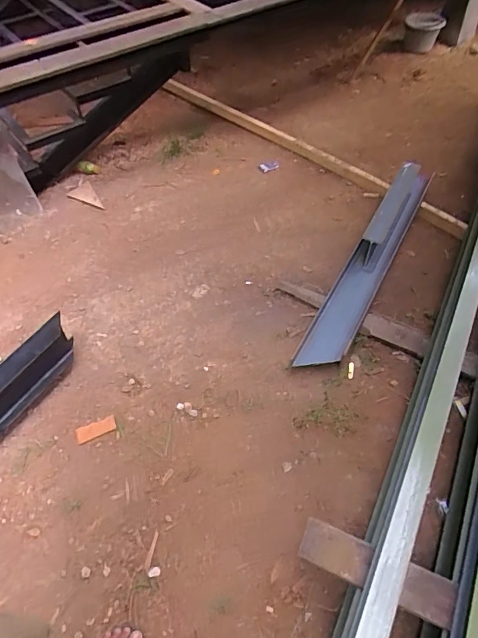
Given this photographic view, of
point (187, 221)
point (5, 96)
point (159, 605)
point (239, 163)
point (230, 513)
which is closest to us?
point (159, 605)

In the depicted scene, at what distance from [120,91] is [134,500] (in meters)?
1.91

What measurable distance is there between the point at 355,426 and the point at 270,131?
197.0 centimetres

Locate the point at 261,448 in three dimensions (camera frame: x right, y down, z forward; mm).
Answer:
(70, 400, 1359)

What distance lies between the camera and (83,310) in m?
1.73

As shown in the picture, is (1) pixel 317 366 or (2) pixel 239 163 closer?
(1) pixel 317 366

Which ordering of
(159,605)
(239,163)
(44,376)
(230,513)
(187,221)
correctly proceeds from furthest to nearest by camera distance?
(239,163) > (187,221) > (44,376) > (230,513) > (159,605)

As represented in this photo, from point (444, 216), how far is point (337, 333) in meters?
1.10

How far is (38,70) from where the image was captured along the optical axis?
62.65 inches

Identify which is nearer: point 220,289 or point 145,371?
point 145,371

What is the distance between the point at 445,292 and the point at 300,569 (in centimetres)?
120.6

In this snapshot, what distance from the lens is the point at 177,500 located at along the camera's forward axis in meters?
1.26

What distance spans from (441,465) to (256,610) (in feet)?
2.21

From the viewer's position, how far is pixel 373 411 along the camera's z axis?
1446 millimetres

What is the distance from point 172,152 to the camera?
2.52m

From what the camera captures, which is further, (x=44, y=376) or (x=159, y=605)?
(x=44, y=376)

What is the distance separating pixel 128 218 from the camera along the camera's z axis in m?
2.08

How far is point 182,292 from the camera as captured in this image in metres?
1.79

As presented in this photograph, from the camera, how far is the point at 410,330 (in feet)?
5.35

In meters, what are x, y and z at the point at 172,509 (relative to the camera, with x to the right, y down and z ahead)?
(-0.190, 0.540, 1.246)

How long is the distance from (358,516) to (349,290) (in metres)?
0.82

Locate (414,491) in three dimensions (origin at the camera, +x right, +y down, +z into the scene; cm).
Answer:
(40.3, 39.6, 101.0)

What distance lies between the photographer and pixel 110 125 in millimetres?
2270
